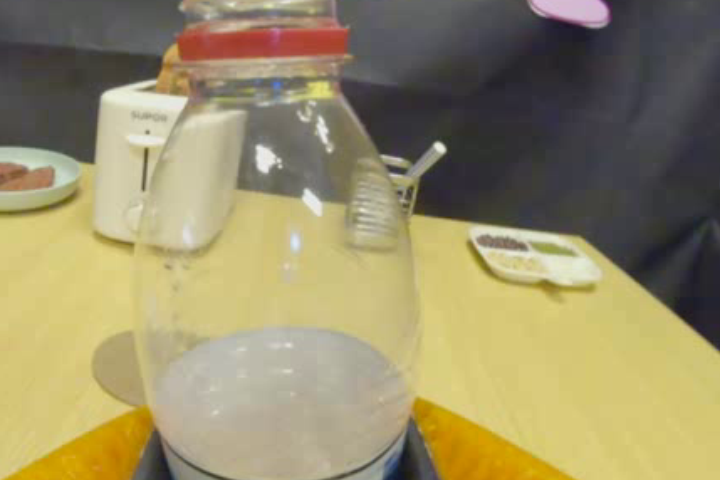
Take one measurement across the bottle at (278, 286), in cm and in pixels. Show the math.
Real span: about 5.5 cm
Edge pixels: (135, 286), (413, 286)
Apparent span = 413 - 135 = 278 px
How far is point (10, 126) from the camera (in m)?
0.86
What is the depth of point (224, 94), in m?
0.10
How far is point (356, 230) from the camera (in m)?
0.10
